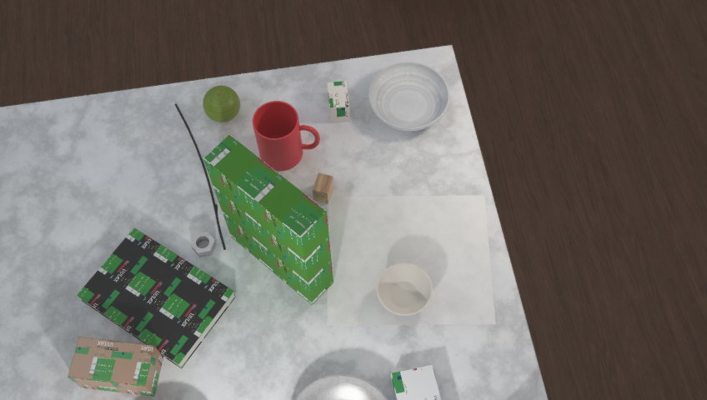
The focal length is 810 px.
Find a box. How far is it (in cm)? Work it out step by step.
Location: (338, 102)
Endpoints: (336, 81), (340, 122)
Size in pixels = √((340 − 336)² + (122 − 81)²) = 41 px
Actual size ≈ 7.9 cm
Distance from the camera = focal length × actual size ÷ size in pixels = 810 × 7.9 ÷ 41 = 156.1 cm
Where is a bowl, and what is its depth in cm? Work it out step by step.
Location: (408, 96)
Endpoints: (369, 96), (448, 96)
Size in pixels = 448 − 369 = 79 px
Actual size ≈ 15.6 cm
Distance from the camera = focal length × actual size ÷ size in pixels = 810 × 15.6 ÷ 79 = 159.9 cm
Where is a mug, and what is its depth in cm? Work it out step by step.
Location: (278, 126)
Endpoints: (255, 112), (301, 157)
Size in pixels = √((301 − 255)² + (157 − 112)²) = 64 px
Actual size ≈ 12.2 cm
Distance from the camera = focal length × actual size ÷ size in pixels = 810 × 12.2 ÷ 64 = 154.4 cm
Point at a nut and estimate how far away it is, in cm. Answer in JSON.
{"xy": [207, 249], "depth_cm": 145.5}
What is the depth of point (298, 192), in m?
1.201
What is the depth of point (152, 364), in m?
1.322
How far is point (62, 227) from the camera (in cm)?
150.1
